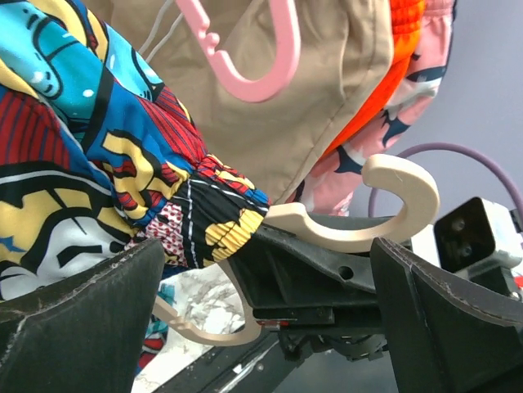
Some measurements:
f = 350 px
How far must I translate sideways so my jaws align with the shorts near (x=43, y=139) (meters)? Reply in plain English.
From here, 0.080 meters to the left.
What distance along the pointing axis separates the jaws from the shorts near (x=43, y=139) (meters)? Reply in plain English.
0.017 meters or so.
